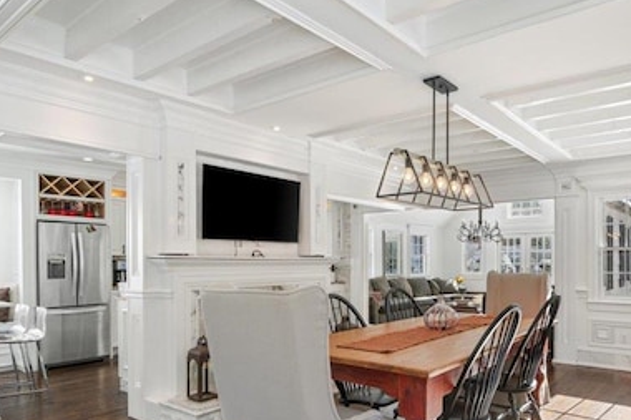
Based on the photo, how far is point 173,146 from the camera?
4.37m

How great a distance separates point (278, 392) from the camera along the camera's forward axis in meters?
1.96

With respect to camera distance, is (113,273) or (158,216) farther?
(113,273)

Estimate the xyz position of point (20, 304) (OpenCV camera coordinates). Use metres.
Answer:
(-3.18, 1.07, 5.94)

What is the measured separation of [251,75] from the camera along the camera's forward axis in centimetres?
372

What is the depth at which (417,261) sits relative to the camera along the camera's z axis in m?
12.2

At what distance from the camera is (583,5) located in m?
2.38

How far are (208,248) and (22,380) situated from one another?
288 cm

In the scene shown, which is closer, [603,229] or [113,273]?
[603,229]

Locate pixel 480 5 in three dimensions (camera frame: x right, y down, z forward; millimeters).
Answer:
(896, -1086, 2763)

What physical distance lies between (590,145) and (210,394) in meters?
4.67

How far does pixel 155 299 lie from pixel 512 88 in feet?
10.4

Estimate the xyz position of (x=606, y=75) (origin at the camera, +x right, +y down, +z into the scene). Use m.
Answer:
(1.88, -0.87, 3.17)

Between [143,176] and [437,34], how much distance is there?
2561 mm

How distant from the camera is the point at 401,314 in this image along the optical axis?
4.80 m

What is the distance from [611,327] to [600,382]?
1.02m

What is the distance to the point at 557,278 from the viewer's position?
6.27 m

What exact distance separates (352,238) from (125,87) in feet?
16.7

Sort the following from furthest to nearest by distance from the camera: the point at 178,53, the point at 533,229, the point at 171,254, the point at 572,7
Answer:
1. the point at 533,229
2. the point at 171,254
3. the point at 178,53
4. the point at 572,7

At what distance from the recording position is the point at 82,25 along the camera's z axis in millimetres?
3391

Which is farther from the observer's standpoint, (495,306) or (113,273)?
(113,273)

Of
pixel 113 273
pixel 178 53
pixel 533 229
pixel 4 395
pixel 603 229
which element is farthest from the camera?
pixel 533 229

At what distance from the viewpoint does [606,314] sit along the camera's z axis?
5812 mm
